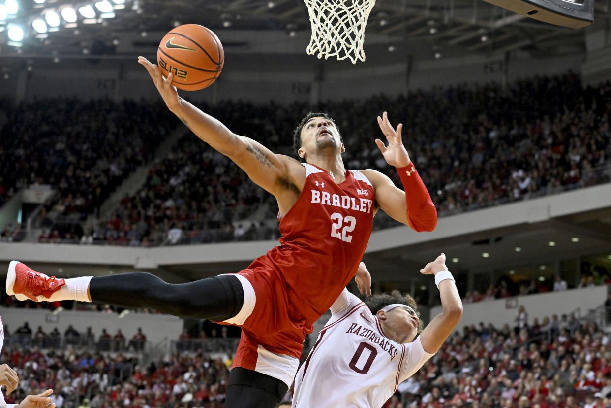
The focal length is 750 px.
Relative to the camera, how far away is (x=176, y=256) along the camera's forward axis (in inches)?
1085

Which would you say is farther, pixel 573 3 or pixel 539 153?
pixel 539 153

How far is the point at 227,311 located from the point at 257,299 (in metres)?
0.21

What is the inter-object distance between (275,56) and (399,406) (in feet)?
70.7

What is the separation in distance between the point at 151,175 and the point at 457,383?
61.1ft

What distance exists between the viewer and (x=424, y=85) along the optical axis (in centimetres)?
3272

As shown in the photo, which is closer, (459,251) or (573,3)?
(573,3)

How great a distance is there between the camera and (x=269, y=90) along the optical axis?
35.4 m

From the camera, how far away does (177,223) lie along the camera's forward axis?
1120 inches

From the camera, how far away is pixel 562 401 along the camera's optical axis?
46.2ft

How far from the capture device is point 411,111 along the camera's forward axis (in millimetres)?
30703

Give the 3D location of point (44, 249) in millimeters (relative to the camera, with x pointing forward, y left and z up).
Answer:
(28062, 9718, -1676)

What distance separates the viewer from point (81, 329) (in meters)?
28.5

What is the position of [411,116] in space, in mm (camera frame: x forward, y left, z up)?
(30484, -4288, 3552)

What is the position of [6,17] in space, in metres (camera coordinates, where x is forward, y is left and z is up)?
(27.25, 10.81, 6.71)

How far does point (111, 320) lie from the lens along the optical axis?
2850 cm

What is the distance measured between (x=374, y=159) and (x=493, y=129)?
4563mm

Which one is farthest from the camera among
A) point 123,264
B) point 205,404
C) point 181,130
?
point 181,130

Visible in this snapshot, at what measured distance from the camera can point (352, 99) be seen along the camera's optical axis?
33.3 m

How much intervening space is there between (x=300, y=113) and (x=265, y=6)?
6142 mm

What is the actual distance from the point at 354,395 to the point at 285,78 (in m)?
31.3

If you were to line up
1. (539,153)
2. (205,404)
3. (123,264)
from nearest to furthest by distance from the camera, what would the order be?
(205,404) < (539,153) < (123,264)
